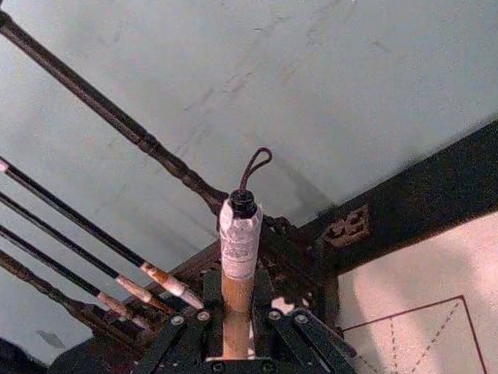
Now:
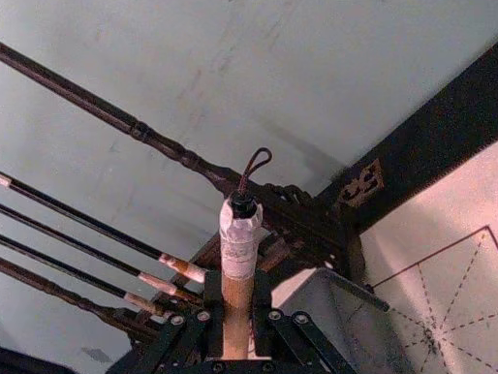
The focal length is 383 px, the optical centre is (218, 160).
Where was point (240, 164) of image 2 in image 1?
[233, 183]
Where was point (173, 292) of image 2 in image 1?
[148, 299]
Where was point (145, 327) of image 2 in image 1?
[111, 327]
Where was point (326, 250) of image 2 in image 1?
[305, 287]
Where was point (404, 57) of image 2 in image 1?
[410, 114]
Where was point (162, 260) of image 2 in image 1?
[143, 268]
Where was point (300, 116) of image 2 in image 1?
[301, 150]
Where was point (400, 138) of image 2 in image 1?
[392, 189]
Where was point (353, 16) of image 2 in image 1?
[369, 68]
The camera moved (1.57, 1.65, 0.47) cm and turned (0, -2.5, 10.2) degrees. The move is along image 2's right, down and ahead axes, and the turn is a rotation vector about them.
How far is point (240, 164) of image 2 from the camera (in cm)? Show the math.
Same point in image 1: (233, 183)
Lens distortion: small
Without the rotation = (233, 183) rotated by (0, 2.5, -10.2) degrees = (254, 179)
Parallax in y = 179 - 164 = 15 px
Pixels from centre = 179 - 160 = 19 px
Depth = (focal length * move down - pixels from centre * move ahead) / parallax = (383 * 1.65 - 19 * 0.47) / 15 = (631.95 - 8.93) / 15 = 623.02 / 15 = 41.5 cm
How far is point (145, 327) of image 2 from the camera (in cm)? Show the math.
Same point in image 1: (111, 327)
Lens distortion: small
Without the rotation = (111, 327) rotated by (0, 2.5, -10.2) degrees = (160, 340)
Parallax in x = 160 - 145 = 15 px
Pixels from centre = 160 - 218 = -58 px
Depth = (focal length * move right - pixels from centre * move ahead) / parallax = (383 * 1.57 - (-58) * 0.47) / 15 = (601.31 - (-27.26)) / 15 = 628.57 / 15 = 41.9 cm
